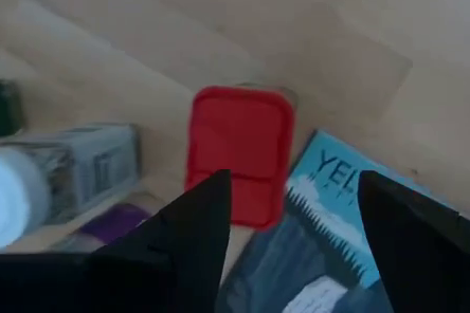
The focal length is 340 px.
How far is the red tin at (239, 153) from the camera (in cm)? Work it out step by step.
Physical size ≈ 6.6 cm
Endpoints: (234, 224), (244, 88)
Size in the image = √((244 - 234)² + (224 - 88)²) = 136 px
Distance from the camera = focal length × physical size / size in the image = 340 × 6.6 / 136 = 16.5 cm
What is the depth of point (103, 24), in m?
0.242
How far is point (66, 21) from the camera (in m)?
0.245
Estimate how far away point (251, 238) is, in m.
0.249
